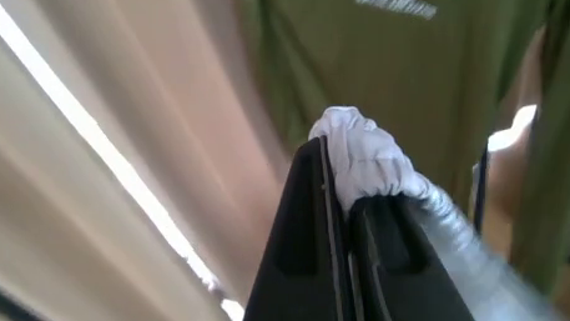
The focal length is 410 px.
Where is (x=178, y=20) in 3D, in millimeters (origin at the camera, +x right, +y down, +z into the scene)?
(-138, -182, 544)

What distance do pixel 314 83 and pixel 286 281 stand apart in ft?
1.791

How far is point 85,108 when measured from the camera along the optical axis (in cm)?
52.8

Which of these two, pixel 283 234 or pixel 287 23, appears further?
pixel 287 23

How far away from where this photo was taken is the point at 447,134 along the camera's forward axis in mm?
497

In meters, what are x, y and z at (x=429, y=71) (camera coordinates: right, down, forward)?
(0.163, -0.100, 0.457)

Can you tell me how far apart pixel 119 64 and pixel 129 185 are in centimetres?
18.0

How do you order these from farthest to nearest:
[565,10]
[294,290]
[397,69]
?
[397,69] → [565,10] → [294,290]

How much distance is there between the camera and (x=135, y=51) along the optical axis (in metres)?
0.583

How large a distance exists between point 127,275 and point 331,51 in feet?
1.919

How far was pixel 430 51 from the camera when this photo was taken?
44.1cm

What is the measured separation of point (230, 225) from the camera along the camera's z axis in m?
0.826

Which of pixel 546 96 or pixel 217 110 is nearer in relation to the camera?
pixel 546 96

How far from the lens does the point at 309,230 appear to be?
0.095 meters

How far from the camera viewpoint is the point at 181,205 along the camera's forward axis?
0.701m

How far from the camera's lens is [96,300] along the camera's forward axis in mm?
762

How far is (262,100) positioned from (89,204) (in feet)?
1.040

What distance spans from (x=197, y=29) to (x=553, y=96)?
0.423 m

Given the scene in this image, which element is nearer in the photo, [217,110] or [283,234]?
[283,234]

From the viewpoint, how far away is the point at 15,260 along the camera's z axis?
0.623 m

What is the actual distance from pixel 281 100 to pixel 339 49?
6.76 inches

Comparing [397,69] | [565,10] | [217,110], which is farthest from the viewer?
[217,110]

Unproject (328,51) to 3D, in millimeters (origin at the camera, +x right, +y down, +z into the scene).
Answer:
(58, -144, 547)
